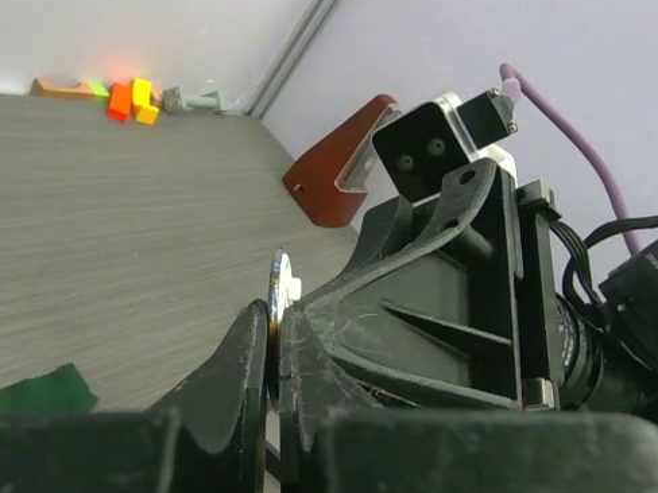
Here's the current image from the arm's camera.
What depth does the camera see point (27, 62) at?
about 67.1 centimetres
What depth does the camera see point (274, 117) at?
about 104.7 centimetres
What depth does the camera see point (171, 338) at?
about 54.3 centimetres
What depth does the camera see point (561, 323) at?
about 23.4 centimetres
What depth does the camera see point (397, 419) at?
about 3.5 centimetres
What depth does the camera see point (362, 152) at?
about 83.8 centimetres
